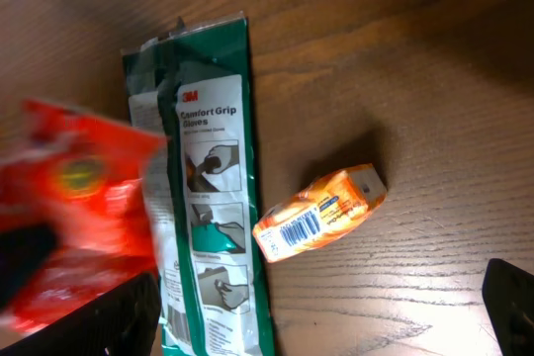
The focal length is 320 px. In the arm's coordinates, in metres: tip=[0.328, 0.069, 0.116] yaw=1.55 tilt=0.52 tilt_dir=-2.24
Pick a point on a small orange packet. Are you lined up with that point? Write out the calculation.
Small orange packet: pixel (323, 212)
Where the gripper would land: (394, 208)
Offset right in the picture ≈ -0.028 m
Offset up in the picture ≈ 0.006 m
Picture right, in the arm's axes = (cos(yaw), sin(yaw)) = (cos(1.55), sin(1.55)) = (0.021, 1.000)
Picture up, in the arm's axes = (-sin(yaw), cos(yaw)) = (-1.000, 0.021)
Move = offset right * picture right + offset up * picture up = -0.028 * (0.021, 1.000) + 0.006 * (-1.000, 0.021) = (-0.007, -0.028) m
Goal = tip + move = (0.328, 0.069) + (-0.007, -0.028) = (0.321, 0.041) m
Distance to move = sqrt((-0.007)^2 + (-0.028)^2) = 0.029 m
Lined up (within 0.02 m)? 0.029 >= 0.02, so no
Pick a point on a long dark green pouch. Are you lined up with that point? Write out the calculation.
Long dark green pouch: pixel (188, 67)
Where the gripper would land: (394, 208)
Offset right in the picture ≈ -0.162 m
Offset up in the picture ≈ 0.100 m
Picture right, in the arm's axes = (cos(yaw), sin(yaw)) = (cos(1.55), sin(1.55)) = (0.021, 1.000)
Picture up, in the arm's axes = (-sin(yaw), cos(yaw)) = (-1.000, 0.021)
Move = offset right * picture right + offset up * picture up = -0.162 * (0.021, 1.000) + 0.100 * (-1.000, 0.021) = (-0.103, -0.160) m
Goal = tip + move = (0.328, 0.069) + (-0.103, -0.160) = (0.225, -0.091) m
Distance to move = sqrt((-0.103)^2 + (-0.160)^2) = 0.190 m
Lined up (within 0.02 m)? 0.190 >= 0.02, so no
